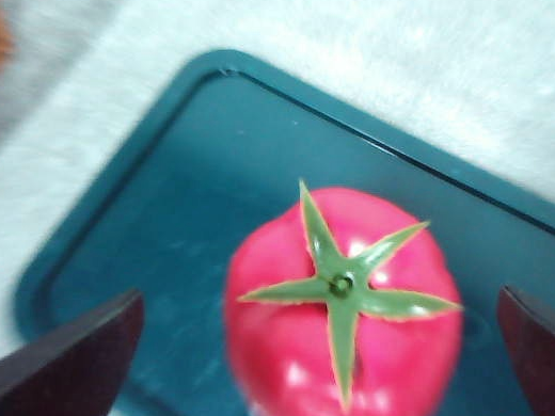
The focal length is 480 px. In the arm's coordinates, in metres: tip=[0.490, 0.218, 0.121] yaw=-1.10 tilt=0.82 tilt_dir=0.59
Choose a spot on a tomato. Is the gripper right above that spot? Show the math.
Tomato: pixel (343, 326)
Going straight down, the gripper lands at: (327, 308)
Offset right in the picture ≈ 0.004 m
Offset up in the picture ≈ -0.005 m
Picture right, in the arm's axes = (cos(yaw), sin(yaw)) = (cos(-1.10), sin(-1.10)) = (0.454, -0.891)
Picture up, in the arm's axes = (-sin(yaw), cos(yaw)) = (0.891, 0.454)
Move = offset right · picture right + offset up · picture up = 0.004 · (0.454, -0.891) + (-0.005) · (0.891, 0.454) = (-0.003, -0.006) m
Target = tip + move = (0.490, 0.218) + (-0.003, -0.006) = (0.487, 0.212) m
Distance to move = √((-0.003)² + (-0.006)²) = 0.007 m
Lined up (within 0.02 m)? 0.007 < 0.02, so yes
